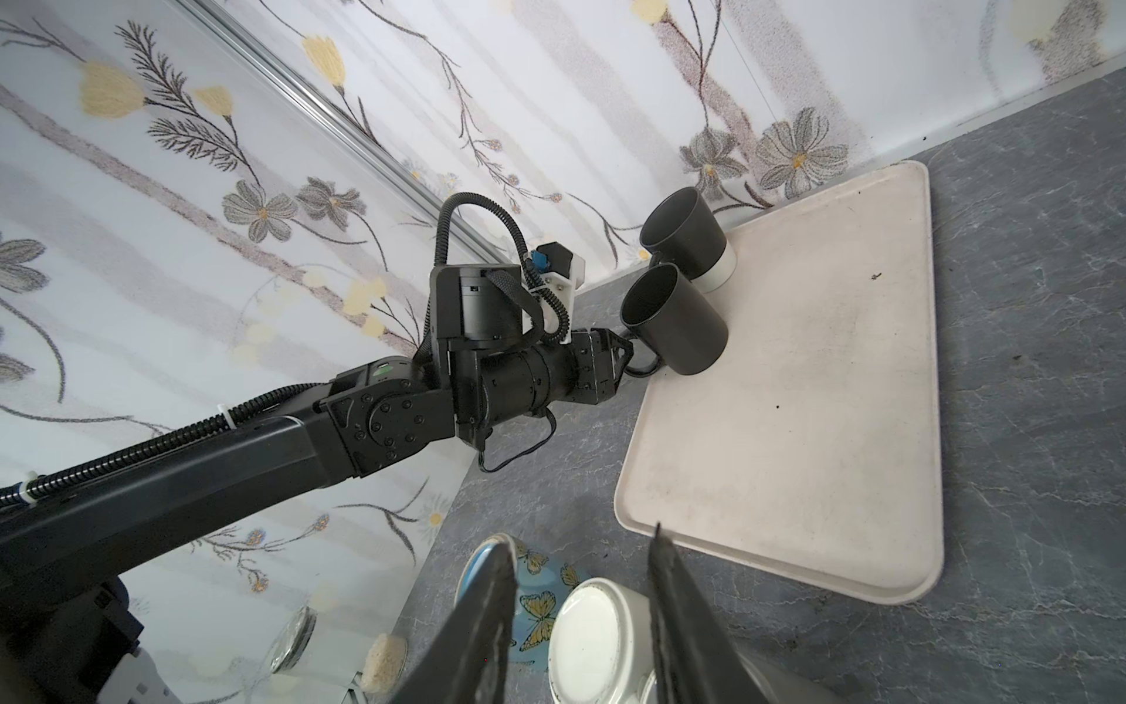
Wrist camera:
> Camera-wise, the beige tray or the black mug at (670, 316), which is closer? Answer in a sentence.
Comparing how far the beige tray and the black mug at (670, 316) are from the camera, the nearer is the beige tray.
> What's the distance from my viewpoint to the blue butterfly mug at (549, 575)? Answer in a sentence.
Measured from the camera, the blue butterfly mug at (549, 575) is 13.9in away.
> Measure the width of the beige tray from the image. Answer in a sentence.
The span of the beige tray from edge to edge is 10.6in.
